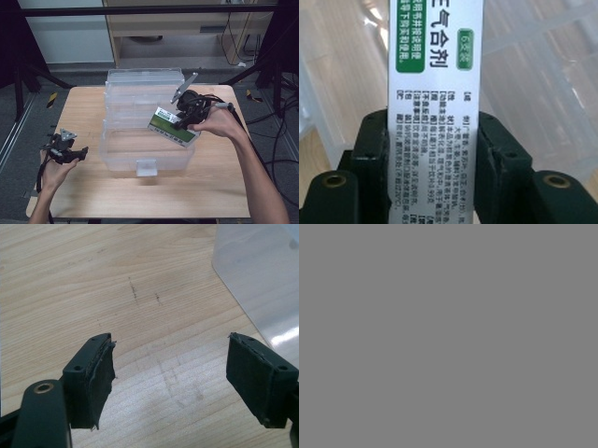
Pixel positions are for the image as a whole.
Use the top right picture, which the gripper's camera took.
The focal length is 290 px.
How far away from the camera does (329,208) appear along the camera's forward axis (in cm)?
5.7

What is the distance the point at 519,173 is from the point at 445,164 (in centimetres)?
2.4

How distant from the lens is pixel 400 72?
8.8 centimetres

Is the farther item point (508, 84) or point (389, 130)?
point (508, 84)

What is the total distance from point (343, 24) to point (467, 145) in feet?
0.96

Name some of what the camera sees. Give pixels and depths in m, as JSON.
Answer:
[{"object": "box", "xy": [433, 55], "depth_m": 0.089}]

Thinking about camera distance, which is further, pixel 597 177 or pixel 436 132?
pixel 597 177

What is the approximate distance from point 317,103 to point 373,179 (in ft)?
0.57

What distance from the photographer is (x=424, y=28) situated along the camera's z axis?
0.287 feet

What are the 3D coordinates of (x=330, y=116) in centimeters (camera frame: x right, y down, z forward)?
(-12.9, 0.4, 30.4)

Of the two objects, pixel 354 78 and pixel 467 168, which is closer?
pixel 467 168

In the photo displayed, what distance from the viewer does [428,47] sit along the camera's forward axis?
0.09m

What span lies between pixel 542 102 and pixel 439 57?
29.2 cm

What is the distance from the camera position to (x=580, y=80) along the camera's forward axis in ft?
1.24

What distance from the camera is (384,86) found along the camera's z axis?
1.061 feet

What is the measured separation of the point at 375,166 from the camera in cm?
7.2

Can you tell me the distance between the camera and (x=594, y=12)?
0.40 m

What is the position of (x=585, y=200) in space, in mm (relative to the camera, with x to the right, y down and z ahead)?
(29, 19, 68)
